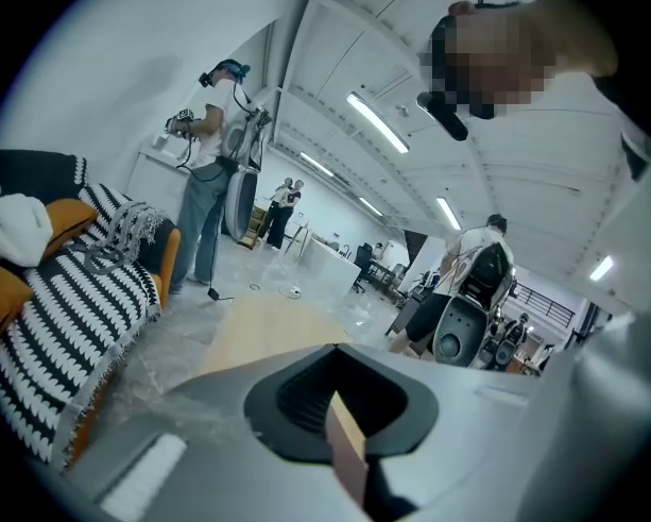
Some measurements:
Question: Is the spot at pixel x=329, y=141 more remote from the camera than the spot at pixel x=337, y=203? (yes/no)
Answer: no

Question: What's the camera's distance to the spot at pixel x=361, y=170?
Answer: Along the camera's viewing axis, the spot at pixel x=361, y=170 is 3.86 m out.

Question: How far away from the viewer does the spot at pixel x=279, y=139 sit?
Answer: The estimated depth of the spot at pixel x=279, y=139 from the camera is 4.00 m.

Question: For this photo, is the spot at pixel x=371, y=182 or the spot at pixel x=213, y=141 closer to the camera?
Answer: For the spot at pixel x=371, y=182 versus the spot at pixel x=213, y=141, closer to the camera is the spot at pixel x=213, y=141.

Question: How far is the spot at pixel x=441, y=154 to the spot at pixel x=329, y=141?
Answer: The actual distance between the spot at pixel x=441, y=154 and the spot at pixel x=329, y=141 is close to 2.49 m.

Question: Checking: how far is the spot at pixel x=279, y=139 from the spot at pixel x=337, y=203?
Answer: A string stretched from the spot at pixel x=279, y=139 to the spot at pixel x=337, y=203 would measure 2.59 m.

